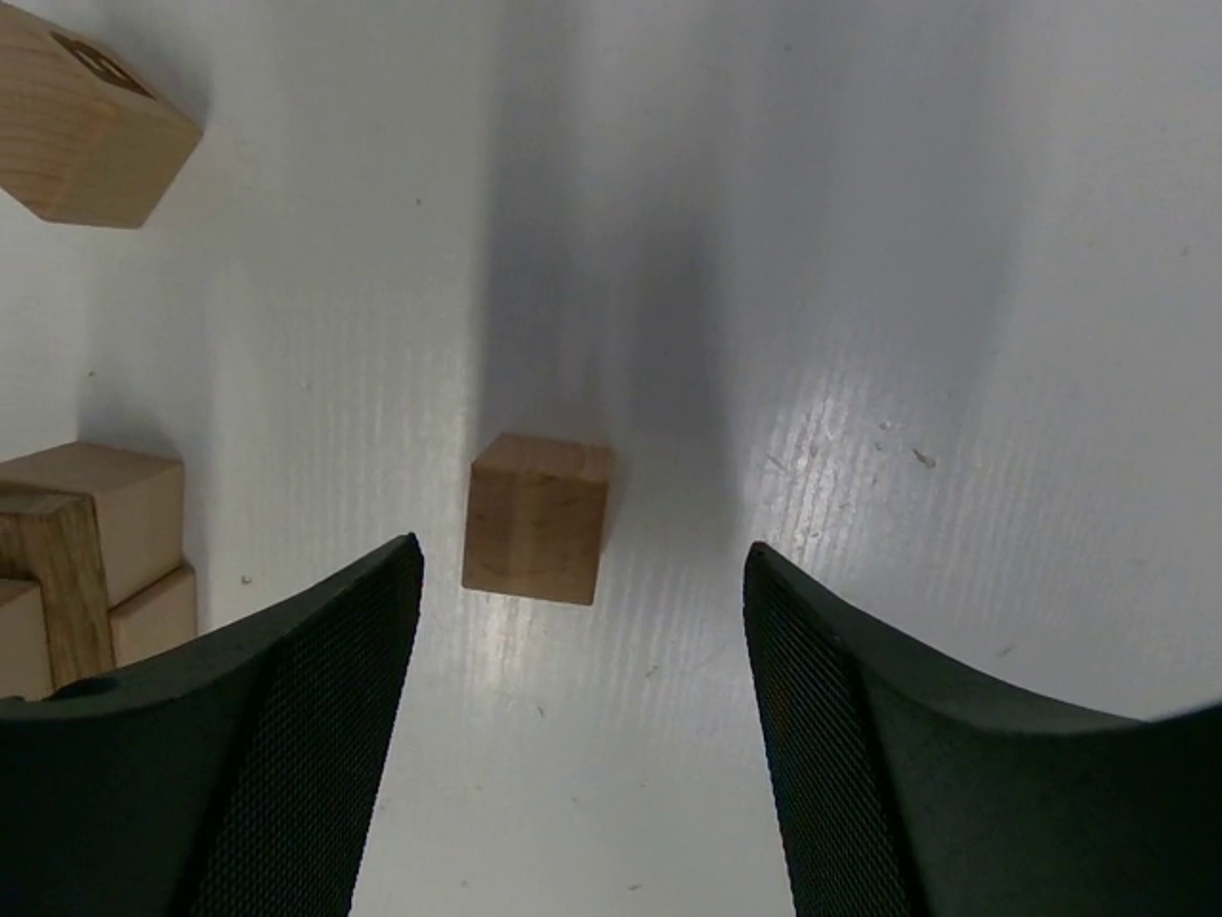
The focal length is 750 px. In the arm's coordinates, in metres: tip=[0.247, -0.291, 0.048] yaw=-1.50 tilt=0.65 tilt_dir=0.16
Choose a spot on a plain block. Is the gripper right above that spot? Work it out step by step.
Plain block: at (31, 667)
Going straight down, the gripper lands at: (584, 534)
Offset right in the picture ≈ -0.111 m
Offset up in the picture ≈ -0.025 m
Picture right, in the arm's axes = (cos(yaw), sin(yaw)) = (cos(-1.50), sin(-1.50)) = (0.071, -0.997)
Picture up, in the arm's axes = (-sin(yaw), cos(yaw)) = (0.997, 0.071)
Move = offset right × picture right + offset up × picture up = -0.111 × (0.071, -0.997) + (-0.025) × (0.997, 0.071) = (-0.033, 0.109) m
Goal = tip + move = (0.247, -0.291) + (-0.033, 0.109) = (0.214, -0.182) m
Length of the move = √((-0.033)² + 0.109²) = 0.114 m
Lined up (within 0.02 m)? 0.114 ≥ 0.02, so no
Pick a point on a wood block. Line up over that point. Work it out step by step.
Wood block: at (96, 144)
Going straight down, the gripper lands at: (584, 534)
Offset right in the picture ≈ -0.097 m
Offset up in the picture ≈ 0.078 m
Picture right, in the arm's axes = (cos(yaw), sin(yaw)) = (cos(-1.50), sin(-1.50)) = (0.071, -0.997)
Picture up, in the arm's axes = (-sin(yaw), cos(yaw)) = (0.997, 0.071)
Move = offset right × picture right + offset up × picture up = -0.097 × (0.071, -0.997) + 0.078 × (0.997, 0.071) = (0.071, 0.102) m
Goal = tip + move = (0.247, -0.291) + (0.071, 0.102) = (0.318, -0.189) m
Length of the move = √(0.071² + 0.102²) = 0.124 m
Lined up before moving (within 0.02 m)? 0.124 ≥ 0.02, so no
